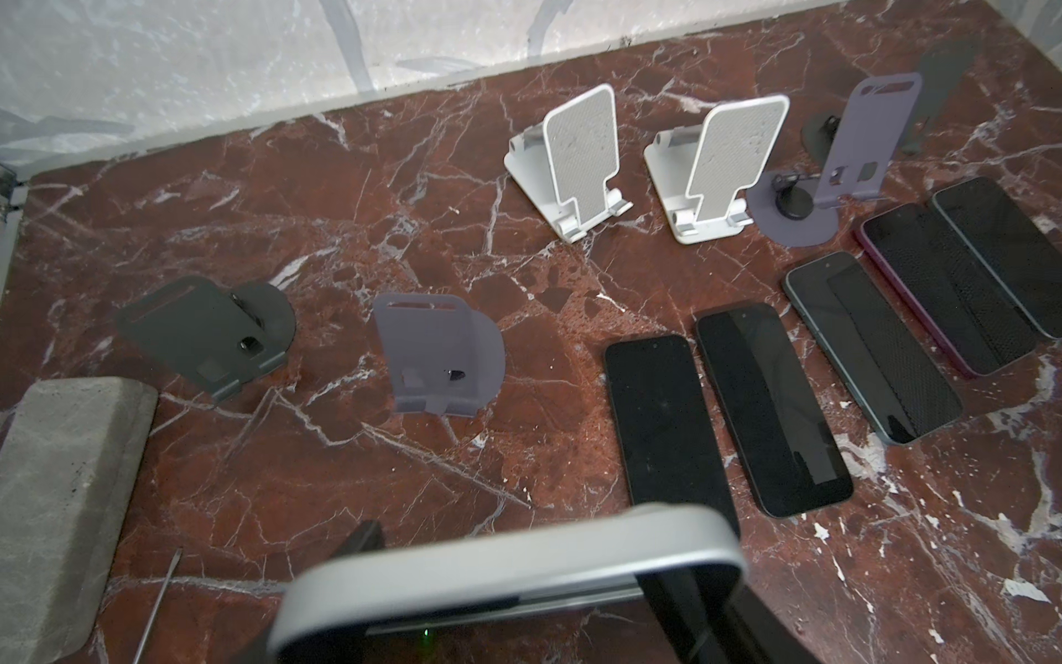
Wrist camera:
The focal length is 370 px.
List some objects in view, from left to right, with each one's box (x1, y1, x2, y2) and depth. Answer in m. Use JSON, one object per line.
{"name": "dark green phone stand", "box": [114, 276, 295, 401], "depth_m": 0.265}
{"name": "purple phone stand", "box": [373, 294, 505, 417], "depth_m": 0.235}
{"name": "white phone stand", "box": [504, 84, 632, 243], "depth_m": 0.291}
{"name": "black smartphone", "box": [605, 335, 740, 537], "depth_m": 0.279}
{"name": "white phone stand", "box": [644, 95, 789, 244], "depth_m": 0.299}
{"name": "black smartphone", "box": [696, 303, 853, 518], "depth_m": 0.273}
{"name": "purple phone stand", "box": [746, 72, 922, 247], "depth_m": 0.349}
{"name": "black smartphone", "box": [783, 252, 962, 444], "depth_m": 0.293}
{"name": "black smartphone", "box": [856, 204, 1037, 377], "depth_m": 0.332}

